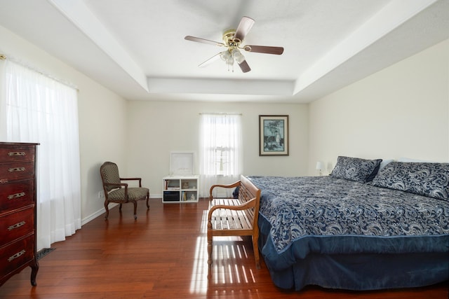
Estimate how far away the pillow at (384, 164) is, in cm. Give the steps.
Edges: (379, 169), (393, 159)
Actual size ~ 24.8 cm
Size in pixels = sqrt((393 - 379)**2 + (169 - 159)**2) = 17 px
Focal length ~ 210 px
Depth = focal length * actual size / size in pixels = 210 * 24.8 / 17 = 306.4 cm
